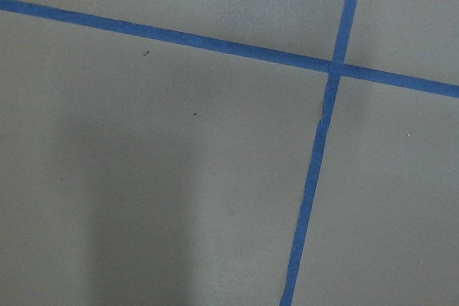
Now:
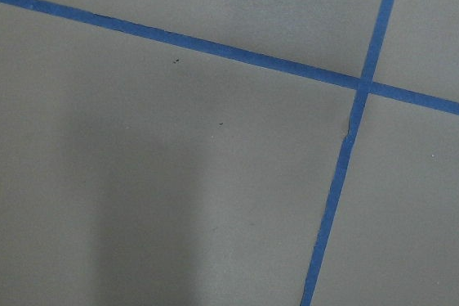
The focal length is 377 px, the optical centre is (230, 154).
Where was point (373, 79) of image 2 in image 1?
[344, 62]
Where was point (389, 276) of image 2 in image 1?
[371, 258]
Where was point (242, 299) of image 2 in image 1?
[226, 289]
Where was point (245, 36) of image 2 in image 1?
[214, 24]
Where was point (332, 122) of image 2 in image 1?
[306, 106]
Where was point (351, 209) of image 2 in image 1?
[330, 192]
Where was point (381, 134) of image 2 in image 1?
[355, 116]
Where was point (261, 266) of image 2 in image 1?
[243, 254]
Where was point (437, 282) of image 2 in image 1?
[420, 262]
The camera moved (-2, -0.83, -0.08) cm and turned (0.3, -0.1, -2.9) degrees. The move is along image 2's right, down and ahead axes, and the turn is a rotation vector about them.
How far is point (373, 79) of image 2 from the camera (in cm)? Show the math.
Match in image 1: (344, 62)
Lens distortion: small
Without the rotation = (344, 62) rotated by (-0.3, 0.1, 2.9) degrees = (349, 70)
Disparity in x = 349 - 373 = -24 px
Pixels from centre = 349 - 230 = 119 px
Depth = (focal length * move right - pixels from centre * move ahead) / disparity = (377 * (-2) - 119 * (-0.08)) / (-24) = (-754 - (-9.52)) / (-24) = -744.48 / (-24) = 31.0 cm
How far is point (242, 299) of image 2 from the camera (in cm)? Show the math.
Match in image 1: (226, 289)
Lens distortion: small
Without the rotation = (226, 289) rotated by (-0.3, 0.1, 2.9) degrees = (220, 291)
Disparity in x = 220 - 242 = -22 px
Pixels from centre = 220 - 230 = -10 px
Depth = (focal length * move right - pixels from centre * move ahead) / disparity = (377 * (-2) - (-10) * (-0.08)) / (-22) = (-754 - 0.8) / (-22) = -754.8 / (-22) = 34.3 cm
